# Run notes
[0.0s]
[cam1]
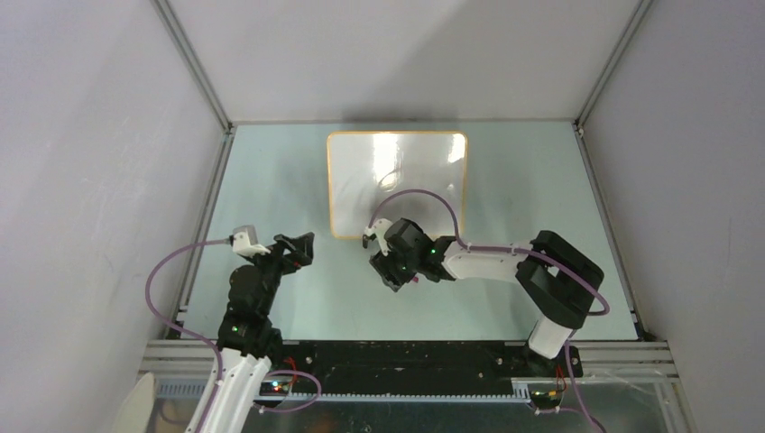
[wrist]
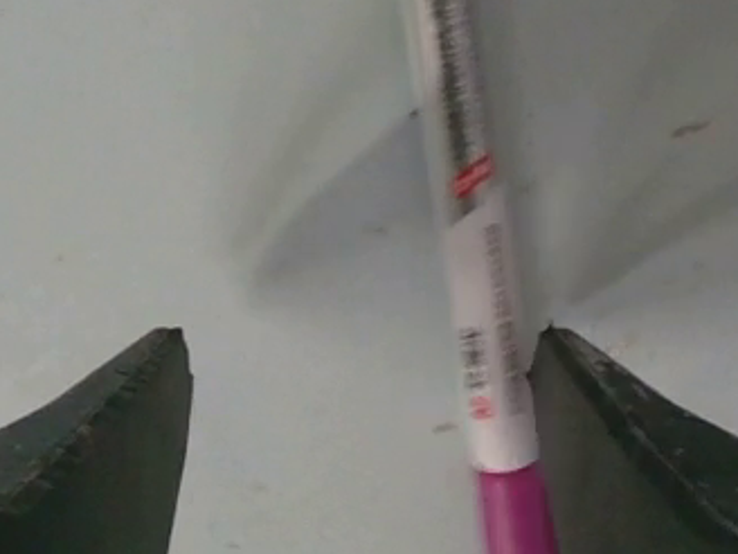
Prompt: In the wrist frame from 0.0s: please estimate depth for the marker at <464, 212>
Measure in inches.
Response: 6.0 inches

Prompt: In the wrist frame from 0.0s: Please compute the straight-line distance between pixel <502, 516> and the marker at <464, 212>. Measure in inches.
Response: 2.0 inches

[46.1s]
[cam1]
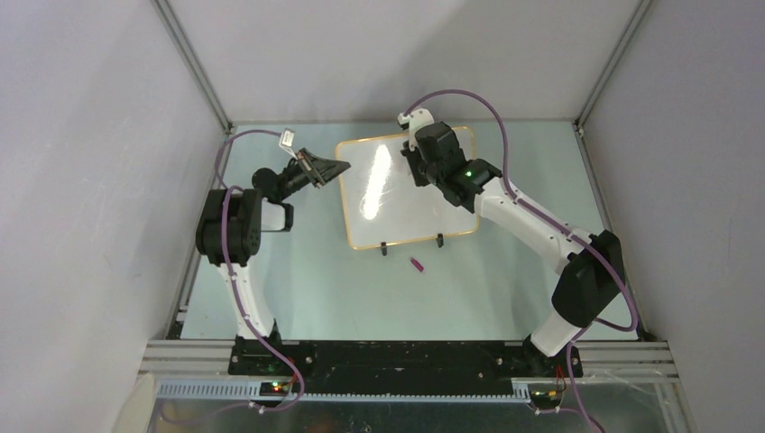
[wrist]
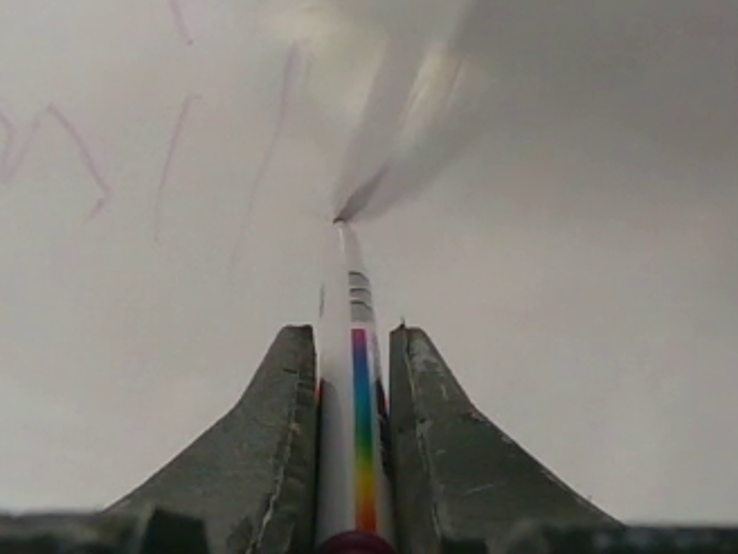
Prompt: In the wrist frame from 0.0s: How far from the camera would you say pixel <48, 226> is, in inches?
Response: 6.4 inches

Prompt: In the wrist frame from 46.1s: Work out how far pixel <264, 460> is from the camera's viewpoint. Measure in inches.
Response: 3.7 inches

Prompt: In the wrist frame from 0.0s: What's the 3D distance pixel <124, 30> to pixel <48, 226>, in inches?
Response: 1.4 inches

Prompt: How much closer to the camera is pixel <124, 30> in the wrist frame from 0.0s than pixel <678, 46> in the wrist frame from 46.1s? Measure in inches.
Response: 1.6 inches

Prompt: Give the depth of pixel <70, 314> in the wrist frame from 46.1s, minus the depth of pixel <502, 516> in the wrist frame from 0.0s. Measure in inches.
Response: 3.9 inches

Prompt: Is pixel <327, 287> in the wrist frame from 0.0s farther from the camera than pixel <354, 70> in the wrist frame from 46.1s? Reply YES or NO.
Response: NO

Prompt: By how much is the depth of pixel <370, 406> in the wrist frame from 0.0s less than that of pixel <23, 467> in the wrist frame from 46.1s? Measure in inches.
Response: 5.4 inches

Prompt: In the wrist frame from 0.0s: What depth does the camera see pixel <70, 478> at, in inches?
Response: 3.6 inches

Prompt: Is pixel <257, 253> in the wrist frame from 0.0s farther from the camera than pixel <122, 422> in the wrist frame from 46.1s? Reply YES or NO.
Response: NO

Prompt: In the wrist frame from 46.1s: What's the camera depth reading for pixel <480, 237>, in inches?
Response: 8.9 inches

